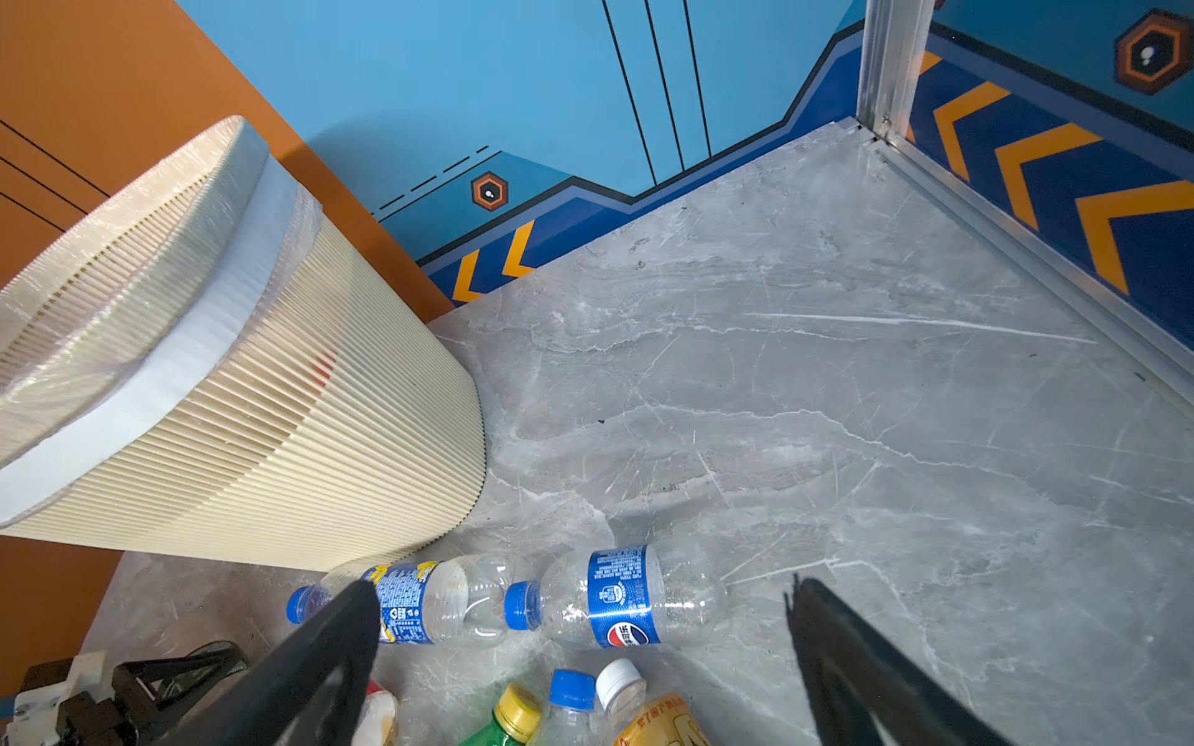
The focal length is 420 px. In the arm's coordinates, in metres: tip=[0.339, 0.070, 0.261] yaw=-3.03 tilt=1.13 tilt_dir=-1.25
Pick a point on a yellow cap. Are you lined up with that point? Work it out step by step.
Yellow cap: pixel (520, 710)
Where the gripper would land if it went straight down: (726, 651)
Error right in the image ≈ -0.132 m
Error up in the image ≈ -0.028 m
Image right, in the arm's axes = (cos(yaw), sin(yaw)) = (cos(-3.03), sin(-3.03)) = (-0.994, -0.111)
Image up, in the arm's axes = (-sin(yaw), cos(yaw)) = (0.111, -0.994)
Move = error right · image right + error up · image up = -0.132 · (-0.994, -0.111) + (-0.028) · (0.111, -0.994) = (0.128, 0.042) m
Target = tip + move = (0.339, 0.070) + (0.128, 0.042) = (0.467, 0.112) m
Distance to move = √(0.128² + 0.042²) = 0.135 m
Lined up (within 0.02 m)? 0.135 ≥ 0.02, so no
